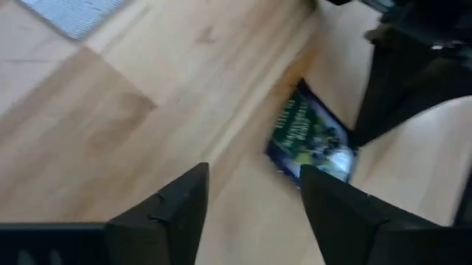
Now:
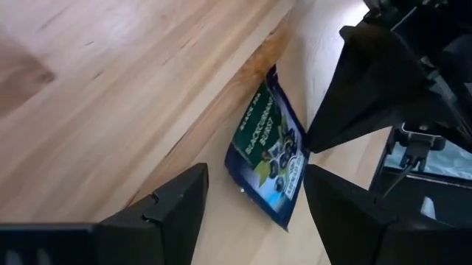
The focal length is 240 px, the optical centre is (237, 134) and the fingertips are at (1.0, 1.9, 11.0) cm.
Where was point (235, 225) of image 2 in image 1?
[276, 202]
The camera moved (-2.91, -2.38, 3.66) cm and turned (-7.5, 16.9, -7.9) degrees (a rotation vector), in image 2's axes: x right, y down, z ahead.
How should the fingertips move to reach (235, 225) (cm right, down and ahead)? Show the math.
Same point in image 1: (276, 202)
Lens distortion: small
Corrected for the turn = (276, 202) rotated by (7.5, -16.9, 7.9) degrees = (197, 169)
Disparity in y = 169 - 225 = -56 px
Pixels from centre = 169 - 134 = 35 px
Depth = (focal length × move down - pixels from centre × move ahead) / disparity = (240 × (-2.38) - 35 × 3.66) / (-56) = (-571.2 - 128.1) / (-56) = -699.3 / (-56) = 12.5 cm
Right of the camera = (x - centre x) × depth / focal length = (235 - 237) × 12.5 / 240 = -0.1 cm
Down from the camera = (y - centre y) × depth / focal length = (225 - 134) × 12.5 / 240 = 4.7 cm
Offset = (right, down, depth) - fingertips = (-0.1, 4.7, 12.5) - (1.0, 1.9, 11.0) = (-1.1, 2.8, 1.5) cm
Between the fingers? no
